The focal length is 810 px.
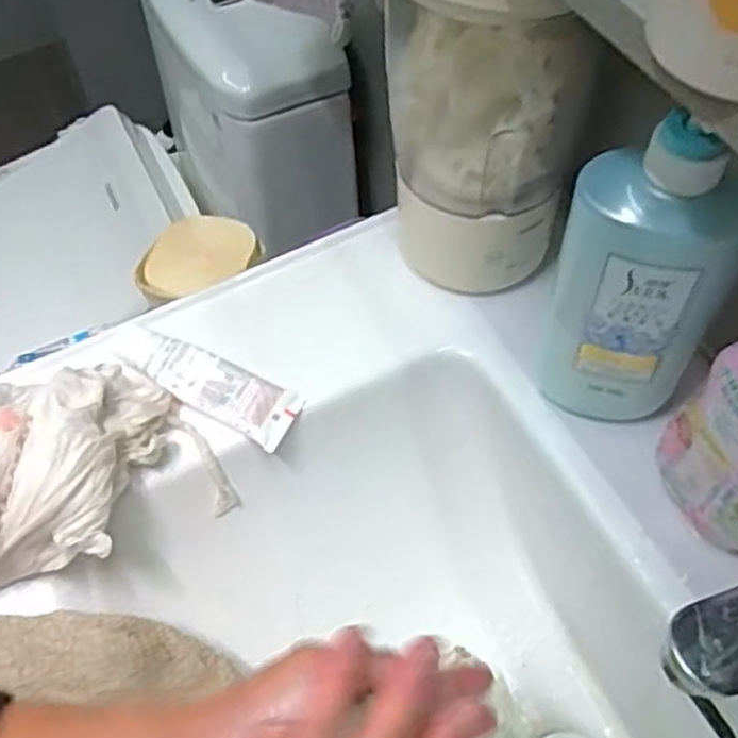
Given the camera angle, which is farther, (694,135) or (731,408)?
(731,408)

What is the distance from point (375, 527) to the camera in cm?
61.8

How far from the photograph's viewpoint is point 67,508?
47.4 cm

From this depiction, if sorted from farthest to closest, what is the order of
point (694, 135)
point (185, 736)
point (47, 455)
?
point (47, 455)
point (694, 135)
point (185, 736)

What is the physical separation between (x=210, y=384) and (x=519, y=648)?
305mm

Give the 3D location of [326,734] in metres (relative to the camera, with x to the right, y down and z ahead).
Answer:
(-0.016, 0.140, 0.308)

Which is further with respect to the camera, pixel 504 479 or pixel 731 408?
pixel 504 479

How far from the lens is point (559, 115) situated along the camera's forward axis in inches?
18.73

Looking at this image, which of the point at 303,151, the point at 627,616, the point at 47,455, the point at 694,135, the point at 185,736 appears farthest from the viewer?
the point at 303,151

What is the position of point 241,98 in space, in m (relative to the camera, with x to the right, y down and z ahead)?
(-0.136, -0.289, 0.863)

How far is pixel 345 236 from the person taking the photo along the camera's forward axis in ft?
2.073

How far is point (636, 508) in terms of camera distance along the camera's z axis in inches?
20.93

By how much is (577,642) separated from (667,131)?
0.390 m

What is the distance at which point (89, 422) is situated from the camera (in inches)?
19.29

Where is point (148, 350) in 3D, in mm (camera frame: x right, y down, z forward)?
(-153, -13, 558)

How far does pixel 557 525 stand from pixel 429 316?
0.185 metres

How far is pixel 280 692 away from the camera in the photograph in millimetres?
324

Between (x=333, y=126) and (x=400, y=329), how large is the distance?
1.724 feet

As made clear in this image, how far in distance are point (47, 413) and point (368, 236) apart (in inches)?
10.70

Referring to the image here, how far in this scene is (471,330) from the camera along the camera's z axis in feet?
1.991

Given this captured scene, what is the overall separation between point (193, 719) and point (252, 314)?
1.134 feet

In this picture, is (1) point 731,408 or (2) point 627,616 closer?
(1) point 731,408

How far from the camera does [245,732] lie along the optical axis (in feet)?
1.028
